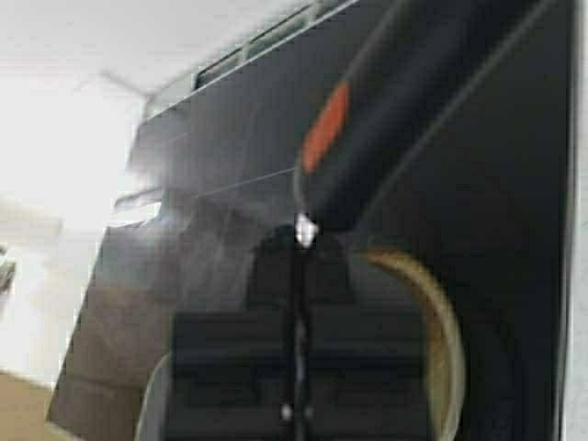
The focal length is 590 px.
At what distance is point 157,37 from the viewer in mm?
960

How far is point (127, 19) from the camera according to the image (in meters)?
0.93

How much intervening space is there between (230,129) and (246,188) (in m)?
0.11

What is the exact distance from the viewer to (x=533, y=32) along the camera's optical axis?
1.406ft

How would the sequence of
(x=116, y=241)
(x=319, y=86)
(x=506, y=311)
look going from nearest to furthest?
(x=506, y=311), (x=319, y=86), (x=116, y=241)

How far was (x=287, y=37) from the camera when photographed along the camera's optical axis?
2.247ft

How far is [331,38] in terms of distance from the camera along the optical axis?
2.009ft

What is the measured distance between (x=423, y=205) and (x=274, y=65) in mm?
320

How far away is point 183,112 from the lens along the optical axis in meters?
0.83

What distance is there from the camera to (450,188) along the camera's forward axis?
1.398 ft

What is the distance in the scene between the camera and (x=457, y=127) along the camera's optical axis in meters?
0.44

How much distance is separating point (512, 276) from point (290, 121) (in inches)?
12.52

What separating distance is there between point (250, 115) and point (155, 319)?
263 millimetres

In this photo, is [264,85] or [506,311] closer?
[506,311]

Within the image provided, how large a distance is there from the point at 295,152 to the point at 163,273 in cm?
24.0

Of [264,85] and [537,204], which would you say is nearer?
[537,204]

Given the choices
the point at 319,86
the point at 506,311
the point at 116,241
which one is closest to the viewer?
the point at 506,311

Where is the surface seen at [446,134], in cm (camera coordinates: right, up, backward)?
(9.5, 5.3, -44.6)

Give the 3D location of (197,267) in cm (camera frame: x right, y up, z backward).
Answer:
(-13.8, -7.0, -65.6)

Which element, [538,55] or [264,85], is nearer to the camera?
[538,55]

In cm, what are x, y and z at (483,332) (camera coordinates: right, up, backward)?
(10.1, -8.0, -36.9)

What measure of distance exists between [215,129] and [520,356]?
0.50 m

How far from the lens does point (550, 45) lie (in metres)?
0.40
